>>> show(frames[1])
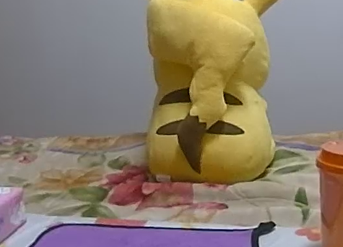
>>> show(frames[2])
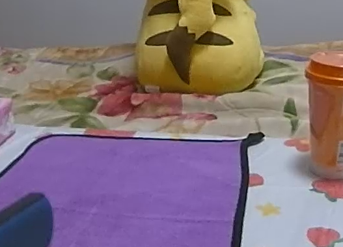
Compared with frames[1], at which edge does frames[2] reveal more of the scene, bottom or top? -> bottom
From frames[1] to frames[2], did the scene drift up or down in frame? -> up
